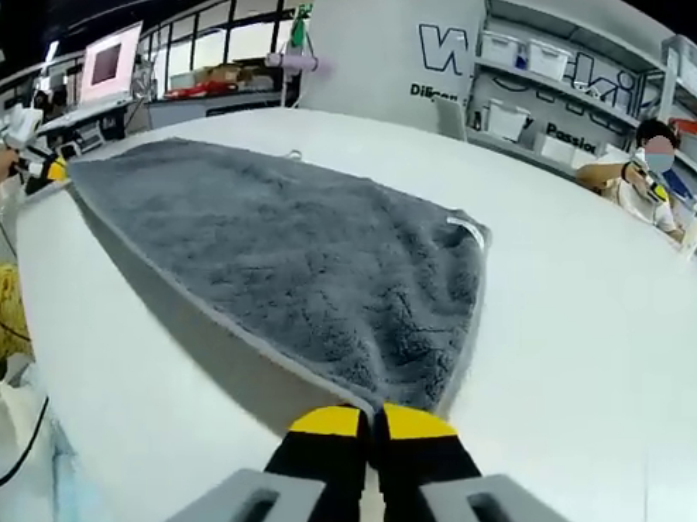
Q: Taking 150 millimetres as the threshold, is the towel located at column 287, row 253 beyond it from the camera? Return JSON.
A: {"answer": true}
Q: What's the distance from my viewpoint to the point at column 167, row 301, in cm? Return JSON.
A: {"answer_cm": 18.7}
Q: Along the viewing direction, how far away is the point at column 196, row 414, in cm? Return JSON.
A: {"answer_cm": 12.6}
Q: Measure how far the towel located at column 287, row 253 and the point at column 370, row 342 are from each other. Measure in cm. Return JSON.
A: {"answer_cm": 9.6}
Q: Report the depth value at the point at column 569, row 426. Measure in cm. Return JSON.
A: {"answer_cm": 12.5}
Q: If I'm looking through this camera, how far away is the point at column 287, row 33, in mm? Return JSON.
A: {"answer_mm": 2833}
